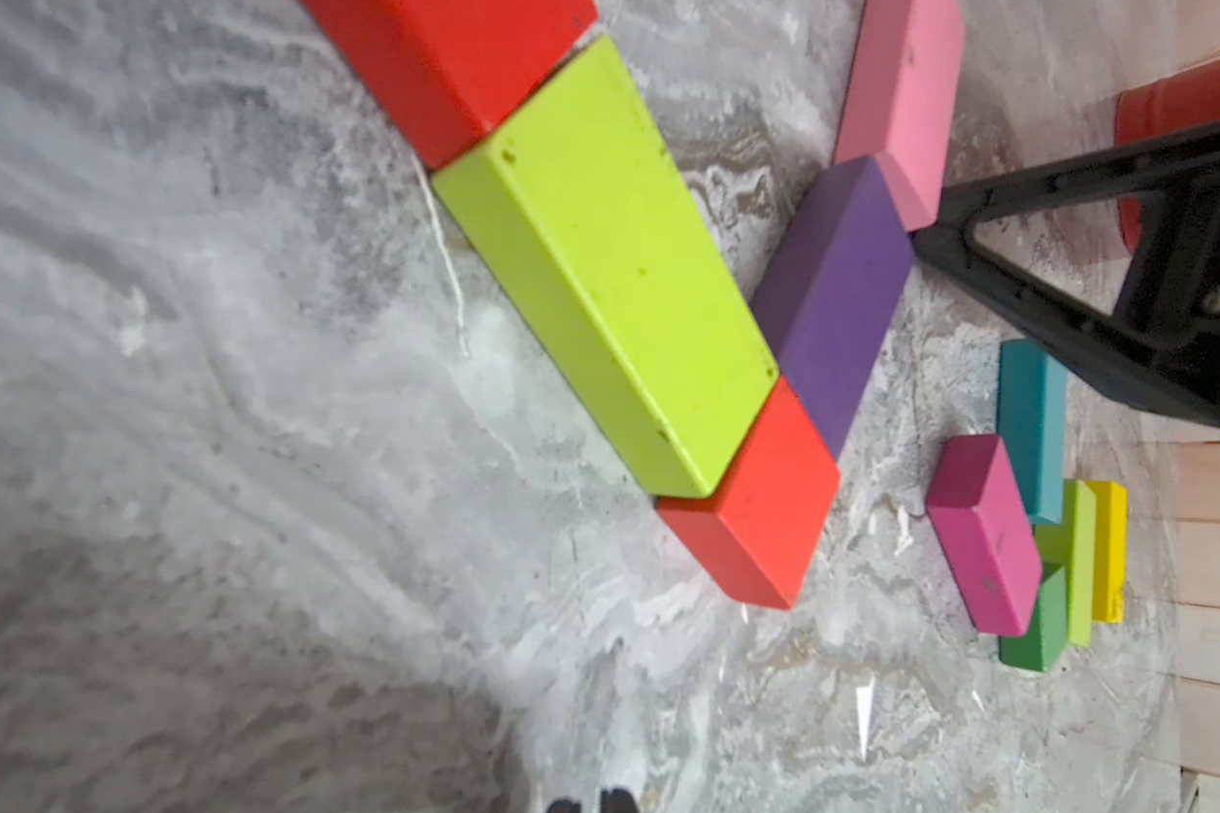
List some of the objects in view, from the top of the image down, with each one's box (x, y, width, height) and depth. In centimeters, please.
- lime green block: [434, 37, 343, 461]; 8.7 cm
- purple block: [751, 157, 163, 302]; 13.0 cm
- red block: [657, 378, 183, 232]; 11.3 cm
- pink block: [926, 435, 117, 201]; 18.3 cm
- green block: [1035, 480, 63, 167]; 24.9 cm
- green block: [999, 564, 72, 109]; 22.7 cm

